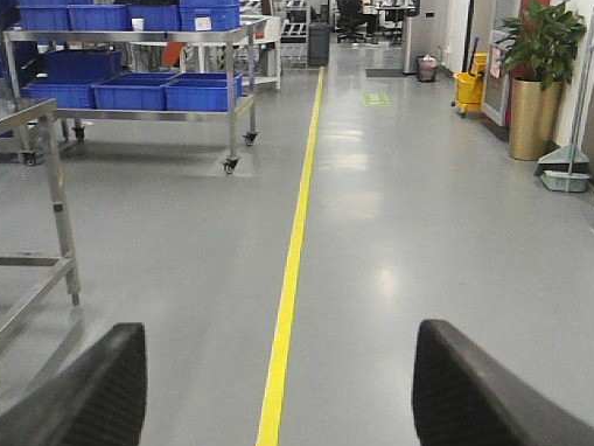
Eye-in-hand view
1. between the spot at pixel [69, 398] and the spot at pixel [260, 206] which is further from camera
spot at pixel [260, 206]
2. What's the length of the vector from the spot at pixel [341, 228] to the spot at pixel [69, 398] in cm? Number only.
284
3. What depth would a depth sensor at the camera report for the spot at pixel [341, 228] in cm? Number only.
292
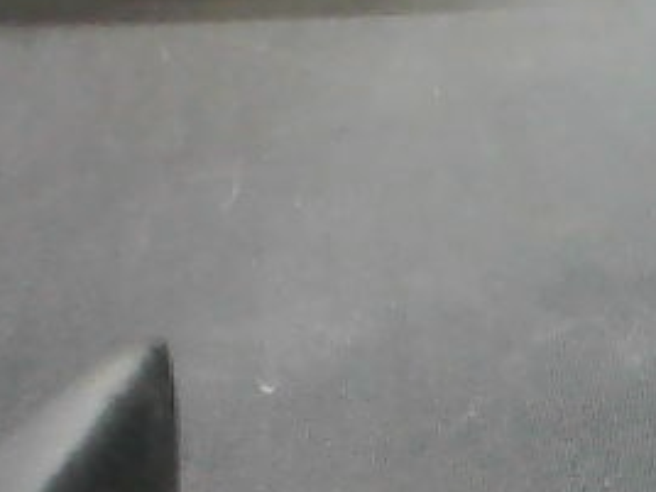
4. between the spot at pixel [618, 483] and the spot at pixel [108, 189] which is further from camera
spot at pixel [108, 189]
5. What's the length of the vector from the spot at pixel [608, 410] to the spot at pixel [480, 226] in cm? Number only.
15
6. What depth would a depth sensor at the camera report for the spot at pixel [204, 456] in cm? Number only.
48
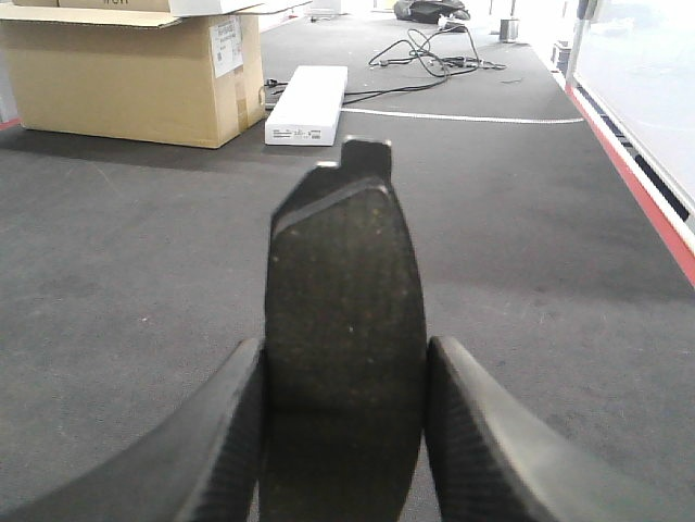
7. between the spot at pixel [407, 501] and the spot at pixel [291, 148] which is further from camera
spot at pixel [291, 148]
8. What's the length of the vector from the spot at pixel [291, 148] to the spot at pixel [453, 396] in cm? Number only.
100
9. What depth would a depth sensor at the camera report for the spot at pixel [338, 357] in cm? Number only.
12
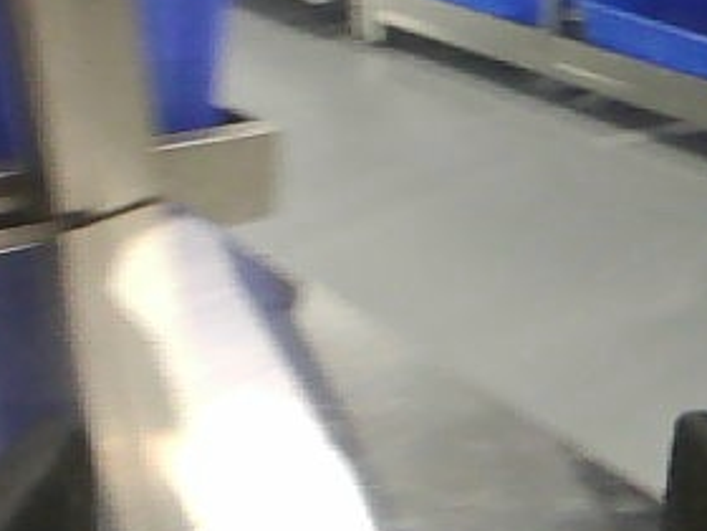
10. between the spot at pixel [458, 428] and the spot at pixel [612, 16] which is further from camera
spot at pixel [612, 16]
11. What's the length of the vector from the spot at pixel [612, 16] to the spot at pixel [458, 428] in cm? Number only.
235
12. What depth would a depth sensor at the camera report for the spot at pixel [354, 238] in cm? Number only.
239
